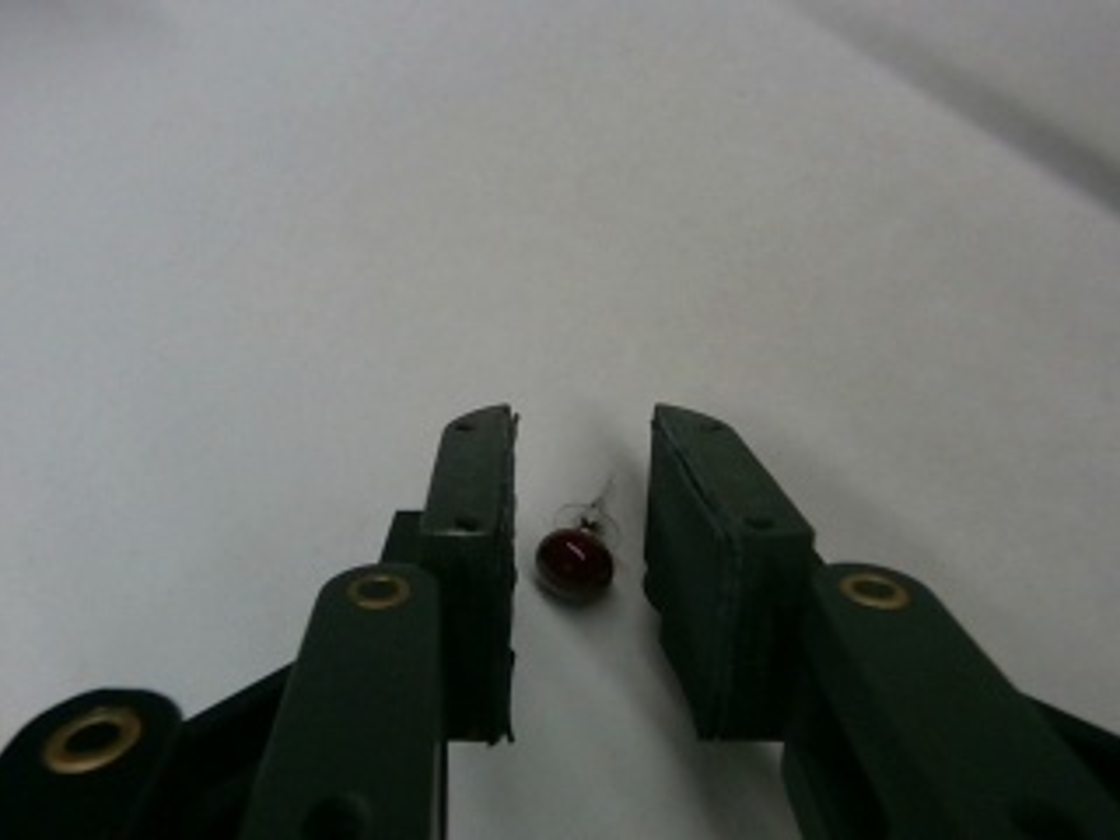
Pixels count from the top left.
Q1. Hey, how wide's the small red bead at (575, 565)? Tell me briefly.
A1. Side to side, the width of the small red bead at (575, 565) is about 1.0 cm.

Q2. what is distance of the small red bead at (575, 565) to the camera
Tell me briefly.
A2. From the lens, the small red bead at (575, 565) is about 10.6 cm away.

